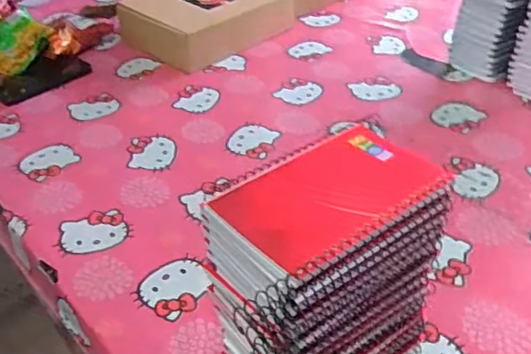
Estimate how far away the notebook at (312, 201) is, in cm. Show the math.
Endpoints: (218, 274), (432, 162)
Actual size ~ 14.3 cm
Size in the image = sqrt((432 - 218)**2 + (274 - 162)**2) = 242 px
Focal length ~ 550 px
Depth = focal length * actual size / size in the image = 550 * 14.3 / 242 = 32.5 cm
